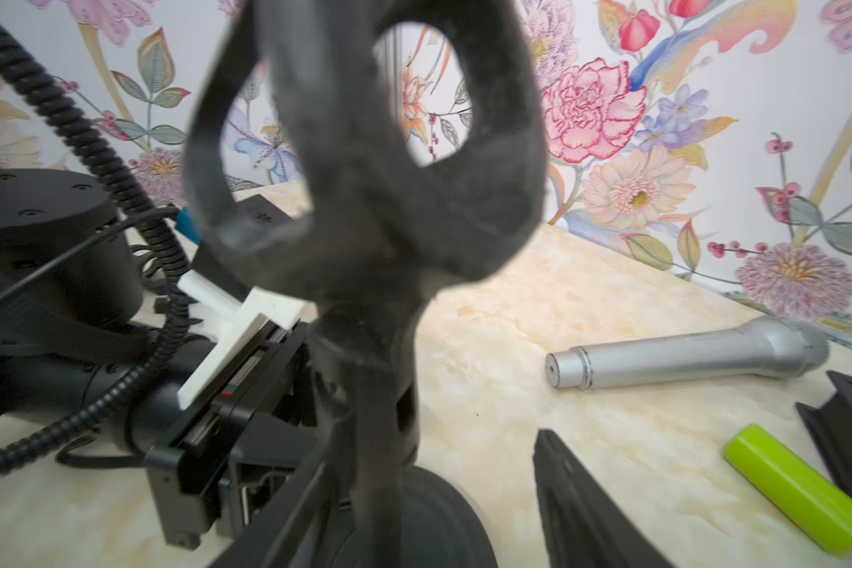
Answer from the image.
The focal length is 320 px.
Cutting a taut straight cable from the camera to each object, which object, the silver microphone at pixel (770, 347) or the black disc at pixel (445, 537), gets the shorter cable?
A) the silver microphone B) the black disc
B
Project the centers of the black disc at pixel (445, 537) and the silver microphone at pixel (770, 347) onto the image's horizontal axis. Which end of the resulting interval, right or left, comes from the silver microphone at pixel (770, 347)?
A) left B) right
B
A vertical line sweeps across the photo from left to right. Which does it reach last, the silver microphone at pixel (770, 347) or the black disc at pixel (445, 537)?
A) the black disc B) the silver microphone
B
